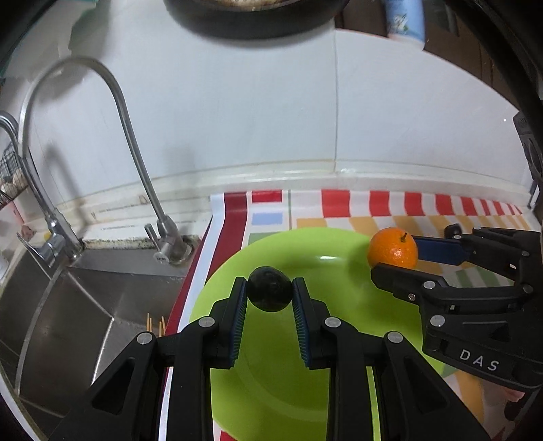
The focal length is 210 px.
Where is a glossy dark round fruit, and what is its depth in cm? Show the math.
Location: (268, 287)
Opposite edges: (259, 309), (279, 270)
Size in the image = √((279 − 259)² + (309 − 270)²) = 44 px
Real size ≈ 2.5 cm
Depth = focal length × real size / size in the image = 210 × 2.5 / 44 = 11.9 cm
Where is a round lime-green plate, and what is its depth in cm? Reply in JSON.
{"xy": [268, 397], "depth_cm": 11.4}
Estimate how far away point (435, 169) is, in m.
0.258
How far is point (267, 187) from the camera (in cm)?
28.4
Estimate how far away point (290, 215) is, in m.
0.283
